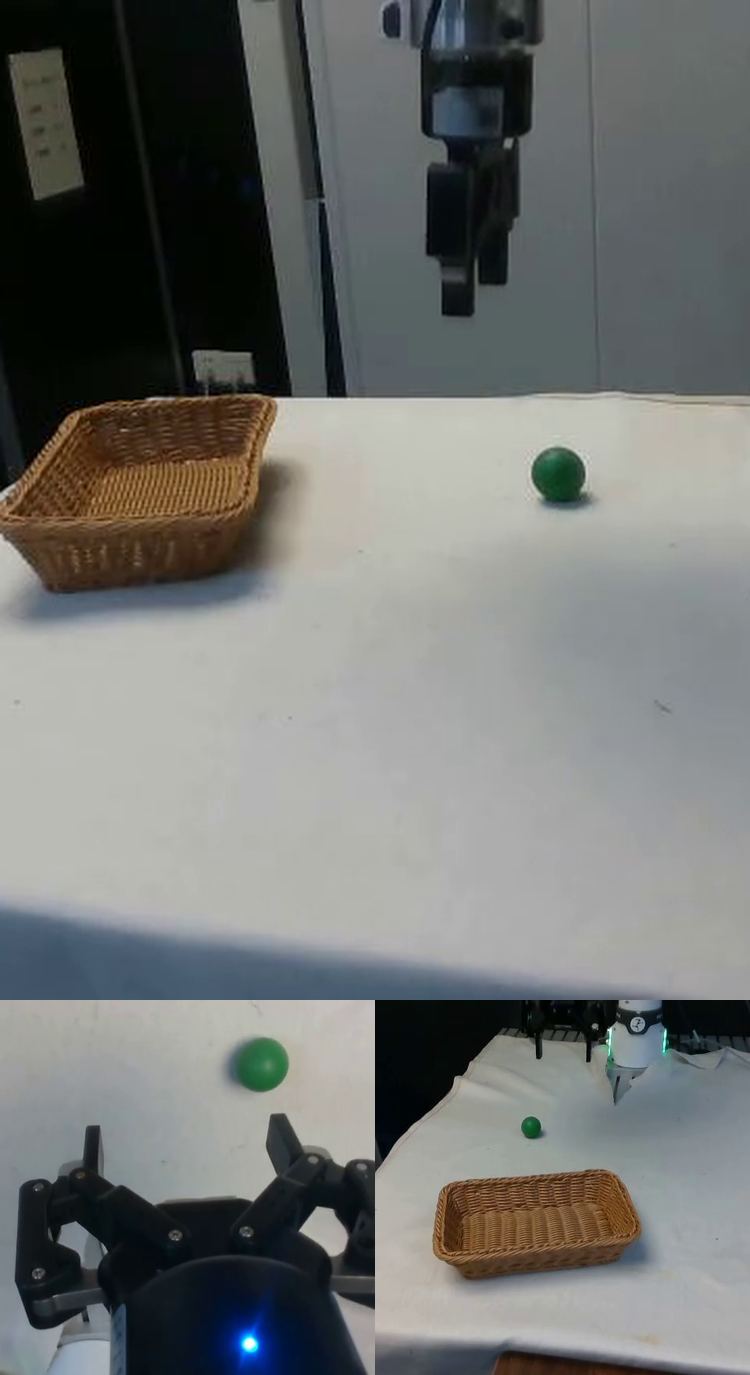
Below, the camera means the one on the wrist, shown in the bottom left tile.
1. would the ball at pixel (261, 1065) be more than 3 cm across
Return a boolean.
true
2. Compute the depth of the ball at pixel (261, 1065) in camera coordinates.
38.0 cm
